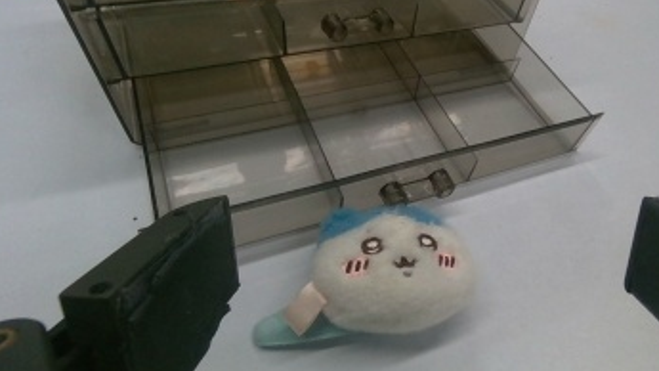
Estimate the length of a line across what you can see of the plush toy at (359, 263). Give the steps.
Actual size ≈ 4.8 cm
Endpoints: (354, 211), (367, 331)
Size in the image = √((367 − 354)² + (331 − 211)²) = 121 px
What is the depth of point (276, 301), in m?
0.17
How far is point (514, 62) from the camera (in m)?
0.27
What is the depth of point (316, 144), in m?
0.21
